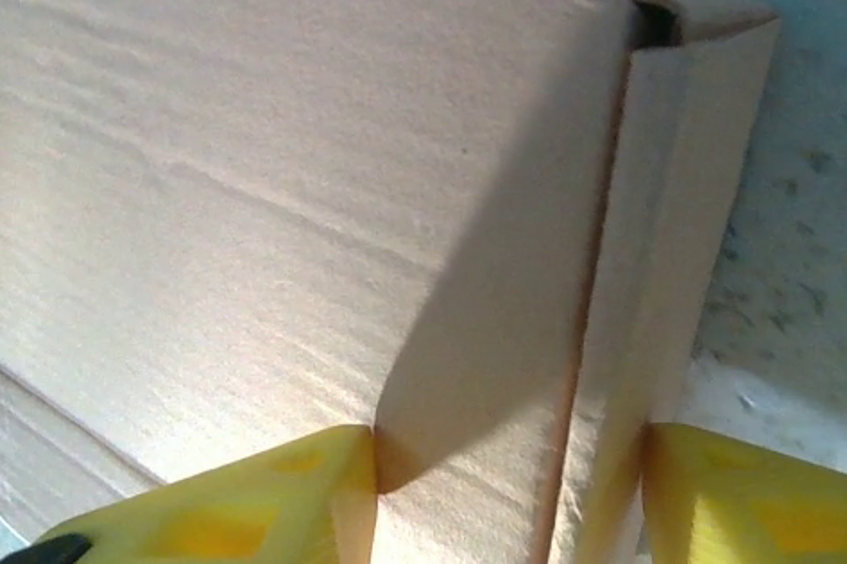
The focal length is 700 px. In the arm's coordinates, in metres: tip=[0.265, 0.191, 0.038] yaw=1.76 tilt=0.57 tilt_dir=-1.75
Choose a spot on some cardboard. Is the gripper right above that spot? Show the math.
Cardboard: pixel (280, 183)
Going straight down, the gripper lands at: (510, 460)
Error right in the picture: about -0.030 m
Error up in the picture: about 0.036 m
Picture right, in the arm's axes = (cos(yaw), sin(yaw)) = (cos(1.76), sin(1.76)) = (-0.188, 0.982)
Picture up, in the arm's axes = (-sin(yaw), cos(yaw)) = (-0.982, -0.188)
Move = error right * picture right + error up * picture up = -0.030 * (-0.188, 0.982) + 0.036 * (-0.982, -0.188) = (-0.030, -0.036) m
Goal = tip + move = (0.265, 0.191) + (-0.030, -0.036) = (0.235, 0.155) m
Distance to move = sqrt((-0.030)^2 + (-0.036)^2) = 0.047 m
Lined up (within 0.02 m)? 0.047 >= 0.02, so no
